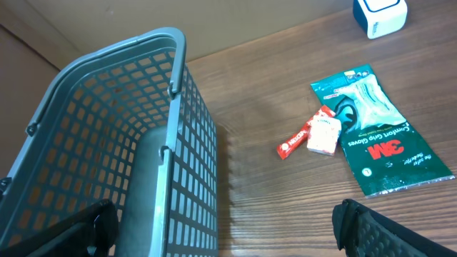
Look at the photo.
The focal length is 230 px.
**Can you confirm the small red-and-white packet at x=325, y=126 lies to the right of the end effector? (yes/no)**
yes

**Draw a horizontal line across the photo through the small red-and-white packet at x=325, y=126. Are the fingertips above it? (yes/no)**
No.

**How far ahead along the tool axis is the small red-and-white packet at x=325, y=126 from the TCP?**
Roughly 0.365 meters ahead of the tips.

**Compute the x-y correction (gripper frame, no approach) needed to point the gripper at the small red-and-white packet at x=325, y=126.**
Move 0.201 meters to the right and 0.133 meters down.

